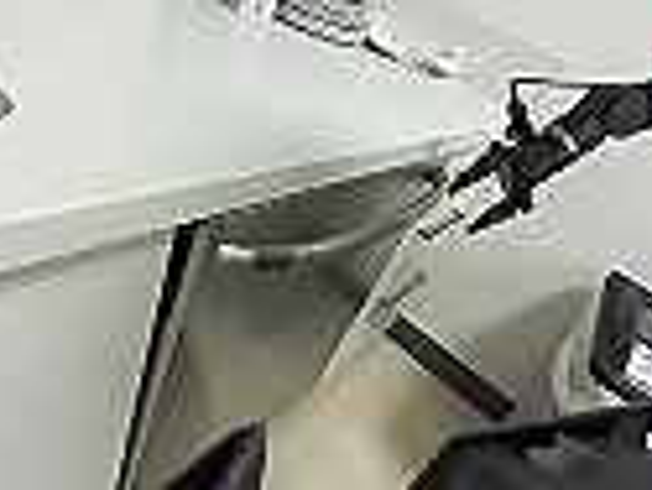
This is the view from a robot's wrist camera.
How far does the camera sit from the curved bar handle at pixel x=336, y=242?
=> Approx. 54.7 cm
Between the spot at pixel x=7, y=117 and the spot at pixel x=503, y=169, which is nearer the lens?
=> The spot at pixel x=7, y=117
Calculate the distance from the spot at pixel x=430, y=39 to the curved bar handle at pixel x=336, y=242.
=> Approx. 101.5 cm
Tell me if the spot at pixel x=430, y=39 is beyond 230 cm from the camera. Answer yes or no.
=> No
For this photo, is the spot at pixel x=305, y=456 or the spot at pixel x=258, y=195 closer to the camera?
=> The spot at pixel x=258, y=195
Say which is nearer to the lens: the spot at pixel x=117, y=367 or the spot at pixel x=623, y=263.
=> The spot at pixel x=117, y=367
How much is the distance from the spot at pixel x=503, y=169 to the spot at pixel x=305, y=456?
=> Approx. 94.7 cm
